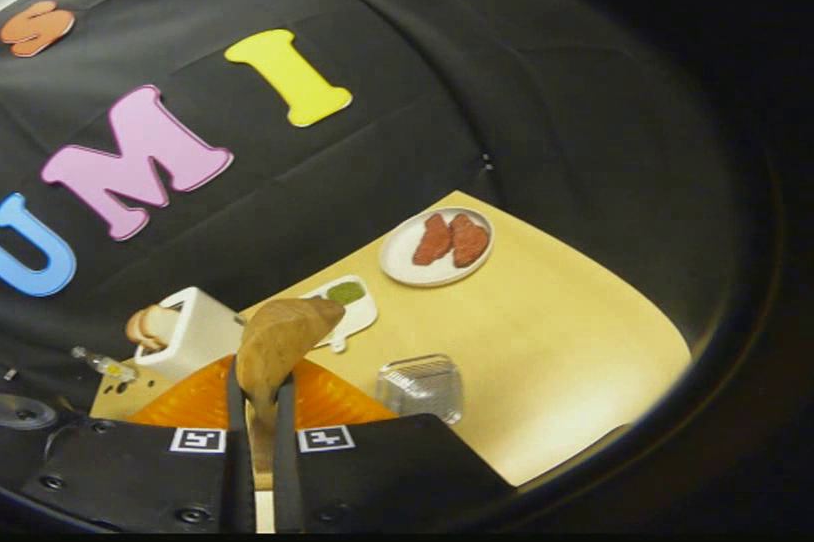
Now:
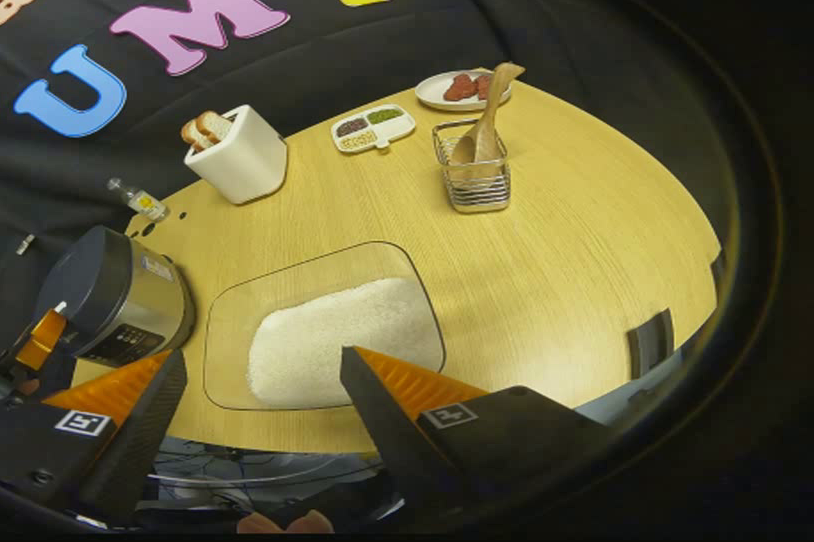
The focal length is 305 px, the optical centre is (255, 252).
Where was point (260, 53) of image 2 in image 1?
[206, 208]
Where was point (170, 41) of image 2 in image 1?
[106, 197]
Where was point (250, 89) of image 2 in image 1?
[202, 248]
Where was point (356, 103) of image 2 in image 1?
[321, 255]
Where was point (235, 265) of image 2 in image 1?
hidden
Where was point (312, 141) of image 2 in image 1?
[268, 321]
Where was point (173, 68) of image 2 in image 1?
[116, 232]
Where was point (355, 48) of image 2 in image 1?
[313, 187]
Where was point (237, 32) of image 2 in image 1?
[176, 184]
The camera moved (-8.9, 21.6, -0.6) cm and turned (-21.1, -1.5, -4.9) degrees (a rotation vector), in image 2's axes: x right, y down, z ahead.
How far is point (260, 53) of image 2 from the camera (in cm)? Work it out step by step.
Match in image 1: (206, 208)
Lens distortion: too large to triangulate
Depth by eye ≈ 58.7 cm
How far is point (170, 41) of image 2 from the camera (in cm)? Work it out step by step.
Match in image 1: (106, 197)
Lens distortion: too large to triangulate
Depth by eye ≈ 53.4 cm
